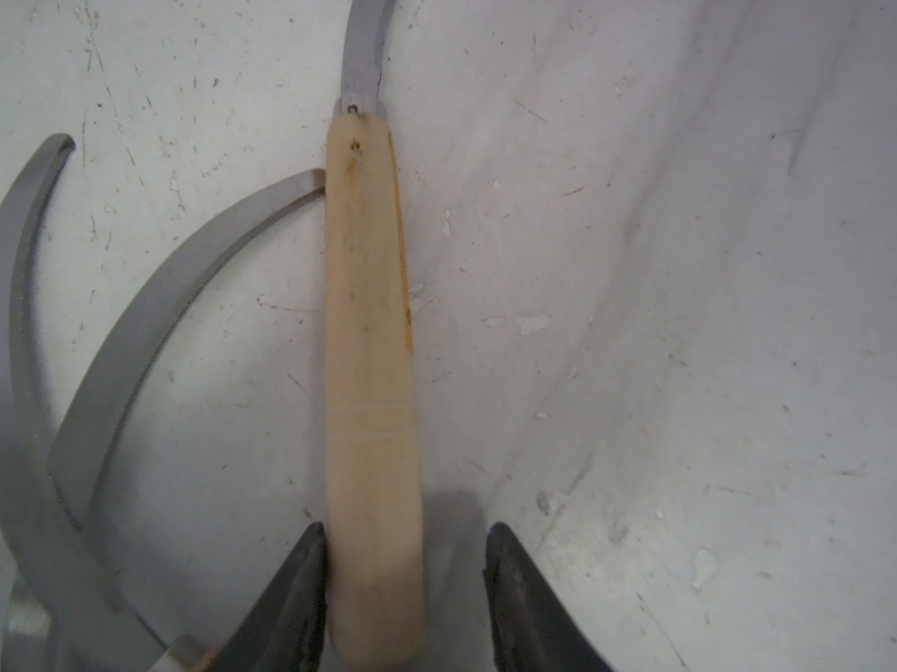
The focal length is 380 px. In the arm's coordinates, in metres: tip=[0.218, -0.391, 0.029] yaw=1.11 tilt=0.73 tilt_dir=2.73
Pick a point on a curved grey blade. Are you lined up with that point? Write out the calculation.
Curved grey blade: pixel (352, 75)
Spot straight below the gripper: (414, 544)
Gap right in the image ~ -0.022 m
Gap up in the image ~ 0.138 m
Image right, in the arm's axes = (cos(yaw), sin(yaw)) = (cos(1.11), sin(1.11)) = (0.445, 0.896)
Image up, in the arm's axes = (-sin(yaw), cos(yaw)) = (-0.896, 0.445)
Move = gap right * image right + gap up * image up = -0.022 * (0.445, 0.896) + 0.138 * (-0.896, 0.445) = (-0.133, 0.042) m
Target = tip + move = (0.218, -0.391) + (-0.133, 0.042) = (0.085, -0.349) m
Length of the move = sqrt((-0.133)**2 + 0.042**2) = 0.139 m
Lined up (within 0.02 m)? 0.139 >= 0.02, so no
